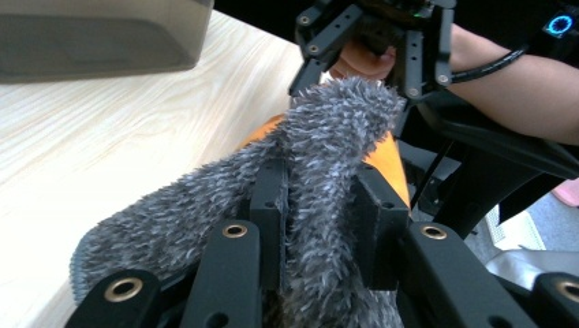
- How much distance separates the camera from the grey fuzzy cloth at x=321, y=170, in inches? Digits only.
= 3.9
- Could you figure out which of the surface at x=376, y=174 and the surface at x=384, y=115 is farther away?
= surface at x=384, y=115
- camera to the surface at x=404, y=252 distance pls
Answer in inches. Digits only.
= 2.9
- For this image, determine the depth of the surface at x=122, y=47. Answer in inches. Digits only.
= 10.4
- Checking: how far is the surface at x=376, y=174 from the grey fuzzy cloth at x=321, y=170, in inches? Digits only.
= 0.7
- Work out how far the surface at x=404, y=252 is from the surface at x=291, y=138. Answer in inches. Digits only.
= 2.4
